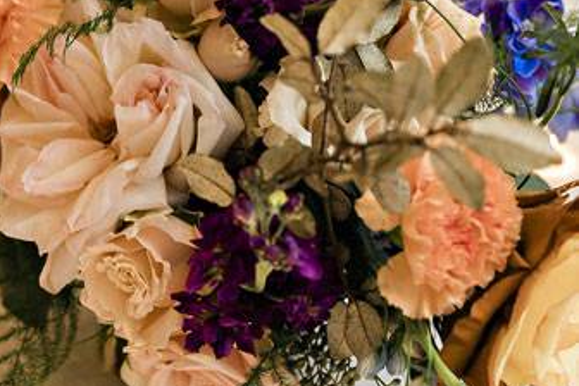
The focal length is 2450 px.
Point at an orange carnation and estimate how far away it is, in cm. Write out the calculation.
Pixel: (445, 238)
Edge pixels: (392, 304), (502, 169)
Size in the image = sqrt((502 - 392)^2 + (304 - 169)^2) = 174 px
Actual size: about 6.0 cm
Depth = focal length * actual size / size in the image = 2450 * 6.0 / 174 = 84.5 cm
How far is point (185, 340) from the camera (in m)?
0.905
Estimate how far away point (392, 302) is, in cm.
86.5
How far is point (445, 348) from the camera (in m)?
0.913
